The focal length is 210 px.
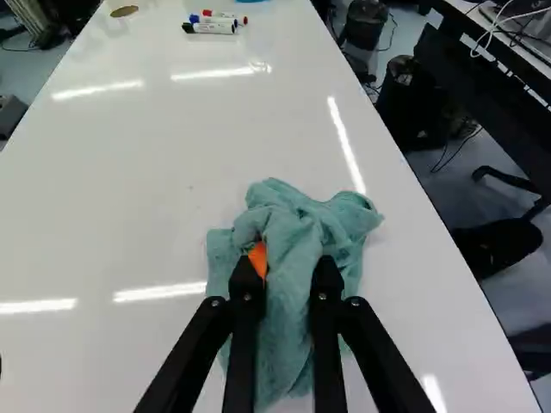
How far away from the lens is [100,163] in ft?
0.928

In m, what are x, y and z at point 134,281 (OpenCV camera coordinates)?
(-0.151, 0.069, 0.208)

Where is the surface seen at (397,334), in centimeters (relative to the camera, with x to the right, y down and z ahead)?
(10.2, 10.8, 18.3)

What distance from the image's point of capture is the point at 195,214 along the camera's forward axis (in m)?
0.244

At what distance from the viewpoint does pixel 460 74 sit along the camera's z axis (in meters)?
0.590

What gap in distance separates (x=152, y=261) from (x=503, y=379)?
13.47 inches

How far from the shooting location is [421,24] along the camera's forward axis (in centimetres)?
220.5

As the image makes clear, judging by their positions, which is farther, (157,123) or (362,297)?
(157,123)

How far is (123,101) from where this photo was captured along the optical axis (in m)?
0.348

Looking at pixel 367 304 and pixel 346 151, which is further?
pixel 346 151

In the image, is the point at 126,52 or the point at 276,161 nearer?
the point at 276,161

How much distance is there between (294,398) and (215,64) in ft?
1.691

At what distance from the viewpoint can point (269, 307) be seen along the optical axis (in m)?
0.136

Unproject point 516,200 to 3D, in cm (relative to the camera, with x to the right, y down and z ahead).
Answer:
(133.2, -7.7, 113.9)

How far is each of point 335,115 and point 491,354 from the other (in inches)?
13.11

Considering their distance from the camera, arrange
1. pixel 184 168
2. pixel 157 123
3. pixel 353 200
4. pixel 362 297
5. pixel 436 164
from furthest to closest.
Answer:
pixel 436 164 → pixel 157 123 → pixel 184 168 → pixel 353 200 → pixel 362 297

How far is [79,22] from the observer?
2144mm

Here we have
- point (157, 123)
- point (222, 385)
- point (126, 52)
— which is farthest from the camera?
point (126, 52)

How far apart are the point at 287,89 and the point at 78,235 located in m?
0.366

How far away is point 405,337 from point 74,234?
36.4 centimetres

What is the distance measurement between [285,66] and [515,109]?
57.9cm

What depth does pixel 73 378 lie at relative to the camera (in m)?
0.169

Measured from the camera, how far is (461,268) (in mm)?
211
